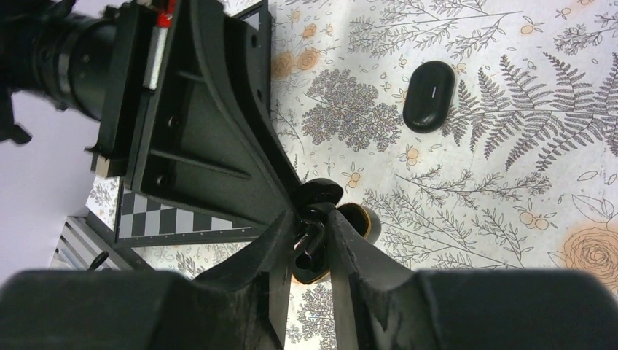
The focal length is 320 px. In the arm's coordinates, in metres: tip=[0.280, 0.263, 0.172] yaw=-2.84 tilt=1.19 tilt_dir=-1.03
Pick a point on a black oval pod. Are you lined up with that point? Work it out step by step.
Black oval pod: at (432, 80)
Going straight down, the gripper lands at: (408, 236)
Offset right in the image ≈ 0.039 m
Offset up in the image ≈ 0.133 m
Image right, in the arm's axes = (cos(yaw), sin(yaw)) = (cos(-2.84), sin(-2.84)) = (-0.955, -0.297)
Image up, in the arm's axes = (-sin(yaw), cos(yaw)) = (0.297, -0.955)
Move = offset right * image right + offset up * image up = 0.039 * (-0.955, -0.297) + 0.133 * (0.297, -0.955) = (0.002, -0.139) m
Goal = tip + move = (0.280, 0.263) + (0.002, -0.139) = (0.282, 0.124) m
Length of the move = sqrt(0.002^2 + (-0.139)^2) = 0.139 m
Lined up (within 0.02 m)? 0.139 >= 0.02, so no
